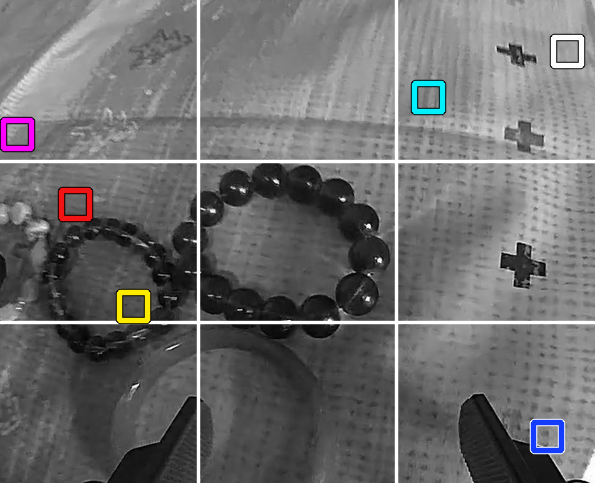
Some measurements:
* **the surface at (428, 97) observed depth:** 178 mm
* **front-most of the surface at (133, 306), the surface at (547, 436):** The surface at (547, 436)
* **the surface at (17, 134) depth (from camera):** 223 mm
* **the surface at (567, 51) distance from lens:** 185 mm
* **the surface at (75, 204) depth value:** 186 mm
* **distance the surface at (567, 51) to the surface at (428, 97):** 89 mm
